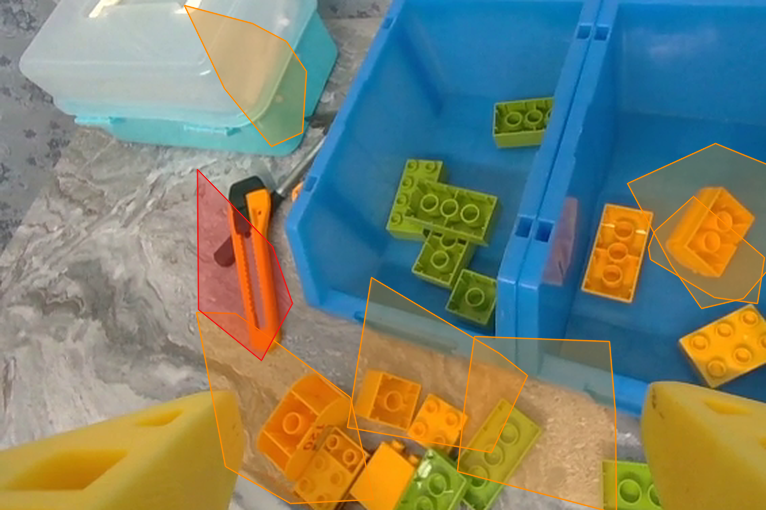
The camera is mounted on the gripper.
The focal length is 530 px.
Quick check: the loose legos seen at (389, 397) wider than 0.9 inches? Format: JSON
{"answer": true}
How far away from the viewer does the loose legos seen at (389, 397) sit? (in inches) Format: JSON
{"answer_in": 14.3}
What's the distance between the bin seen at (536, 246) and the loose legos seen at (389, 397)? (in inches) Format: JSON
{"answer_in": 6.5}
